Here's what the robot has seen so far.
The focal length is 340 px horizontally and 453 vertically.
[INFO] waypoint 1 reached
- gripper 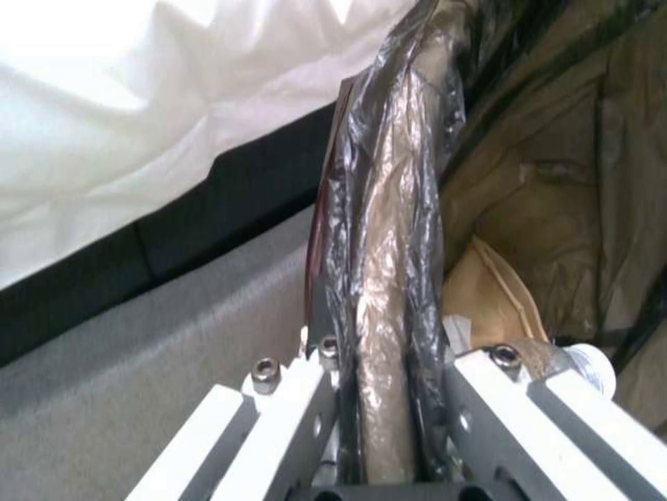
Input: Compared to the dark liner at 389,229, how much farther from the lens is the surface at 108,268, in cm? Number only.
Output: 16.8
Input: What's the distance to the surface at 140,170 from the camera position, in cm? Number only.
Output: 19.9
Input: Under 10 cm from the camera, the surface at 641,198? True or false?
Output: false
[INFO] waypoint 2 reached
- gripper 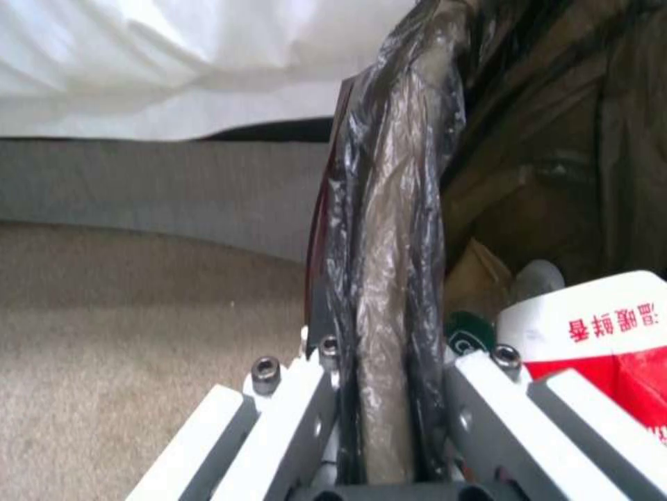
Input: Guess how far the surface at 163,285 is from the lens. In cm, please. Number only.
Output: 51.1
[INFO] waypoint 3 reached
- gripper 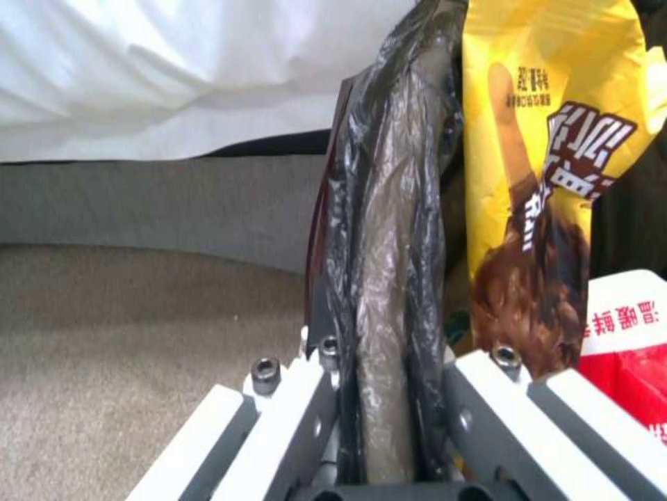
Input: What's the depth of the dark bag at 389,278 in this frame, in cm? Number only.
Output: 11.0
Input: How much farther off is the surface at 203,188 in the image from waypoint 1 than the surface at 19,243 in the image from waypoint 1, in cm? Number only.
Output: 9.7
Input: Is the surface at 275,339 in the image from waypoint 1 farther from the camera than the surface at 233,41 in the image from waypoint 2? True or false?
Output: true
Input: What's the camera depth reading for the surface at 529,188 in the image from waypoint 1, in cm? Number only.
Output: 23.7
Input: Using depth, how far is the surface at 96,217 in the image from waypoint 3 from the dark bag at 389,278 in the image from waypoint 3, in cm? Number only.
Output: 56.4
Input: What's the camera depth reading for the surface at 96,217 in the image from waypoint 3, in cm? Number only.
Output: 52.0
